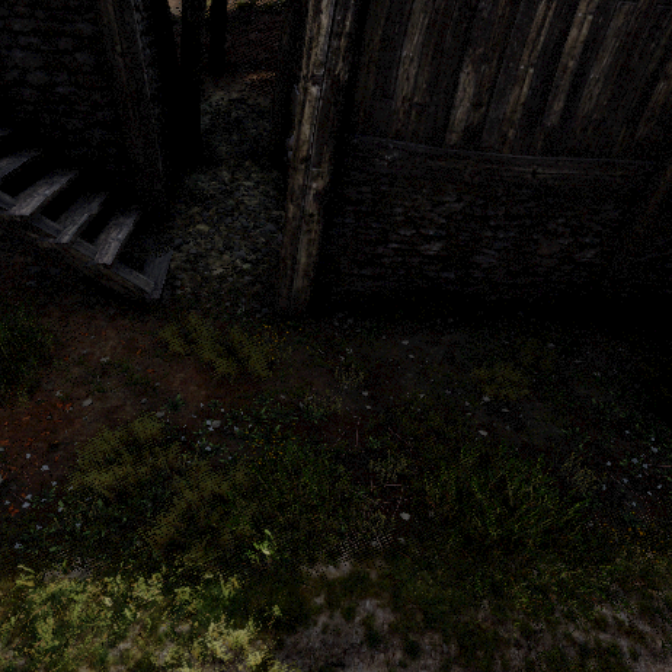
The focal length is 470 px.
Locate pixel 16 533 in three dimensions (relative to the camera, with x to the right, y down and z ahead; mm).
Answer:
(-2889, 1792, 4122)

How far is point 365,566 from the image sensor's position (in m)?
4.09

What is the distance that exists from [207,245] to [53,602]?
5.95 m

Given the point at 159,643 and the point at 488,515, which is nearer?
the point at 159,643

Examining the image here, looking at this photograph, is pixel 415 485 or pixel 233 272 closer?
pixel 415 485

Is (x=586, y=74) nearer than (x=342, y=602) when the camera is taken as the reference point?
No

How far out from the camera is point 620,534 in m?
4.66

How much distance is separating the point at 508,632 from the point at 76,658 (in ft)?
10.7

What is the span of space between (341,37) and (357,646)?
5.92m

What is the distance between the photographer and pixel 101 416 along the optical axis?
535 centimetres

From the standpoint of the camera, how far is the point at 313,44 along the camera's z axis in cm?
532

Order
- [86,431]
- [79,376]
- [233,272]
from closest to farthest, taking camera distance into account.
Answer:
[86,431]
[79,376]
[233,272]

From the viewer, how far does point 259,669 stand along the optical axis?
10.9ft

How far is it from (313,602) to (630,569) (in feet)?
9.73

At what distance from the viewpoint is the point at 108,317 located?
6.77 m

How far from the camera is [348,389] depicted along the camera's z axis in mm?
6127

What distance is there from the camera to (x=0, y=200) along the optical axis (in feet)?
20.1

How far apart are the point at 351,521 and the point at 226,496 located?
123 centimetres

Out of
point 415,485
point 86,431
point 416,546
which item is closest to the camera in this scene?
point 416,546

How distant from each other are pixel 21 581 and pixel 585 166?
7840 mm

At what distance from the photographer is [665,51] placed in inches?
232

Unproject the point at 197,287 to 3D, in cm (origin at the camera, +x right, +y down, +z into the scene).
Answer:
(-221, -75, 743)

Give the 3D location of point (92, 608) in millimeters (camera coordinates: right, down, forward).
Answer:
(-1931, 2167, 3585)
